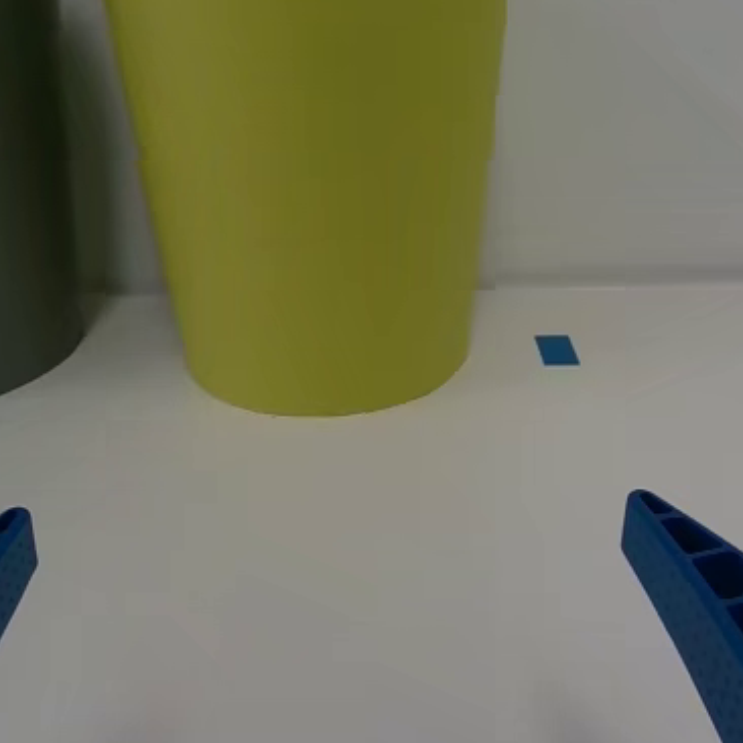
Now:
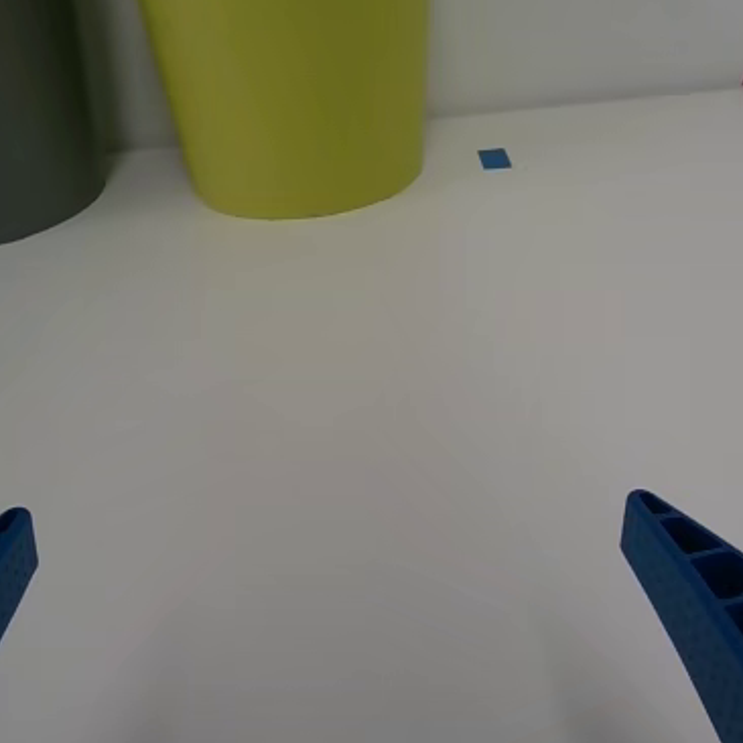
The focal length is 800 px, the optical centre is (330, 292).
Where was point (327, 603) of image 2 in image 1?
out of view
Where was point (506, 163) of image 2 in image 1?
[571, 357]
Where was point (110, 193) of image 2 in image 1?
[88, 351]
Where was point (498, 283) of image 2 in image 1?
[570, 553]
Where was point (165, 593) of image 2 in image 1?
out of view
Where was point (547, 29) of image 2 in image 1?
[622, 194]
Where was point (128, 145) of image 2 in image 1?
[125, 287]
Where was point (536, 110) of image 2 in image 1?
[605, 286]
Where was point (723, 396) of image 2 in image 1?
out of view
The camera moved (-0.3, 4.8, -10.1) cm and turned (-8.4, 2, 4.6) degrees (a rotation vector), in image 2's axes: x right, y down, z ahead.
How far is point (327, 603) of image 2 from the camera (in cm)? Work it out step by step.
Same point in image 1: out of view, so can't triangulate
Estimated depth ≈ 23.8 cm
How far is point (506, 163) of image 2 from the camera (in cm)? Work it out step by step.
Same point in image 1: (571, 357)
Lens distortion: small
Corrected for the turn = (571, 357) rotated by (8.4, -2, -4.6) degrees = (541, 221)
Parallax in y = 221 − 163 = 58 px
Pixels from centre = 221 − 292 = -71 px
Depth = (focal length × move down − pixels from centre × move ahead) / parallax = (800 × 4.8 − (-71) × (-10.1)) / 58 = (3840 − 717.1) / 58 = 3122.9 / 58 = 53.8 cm
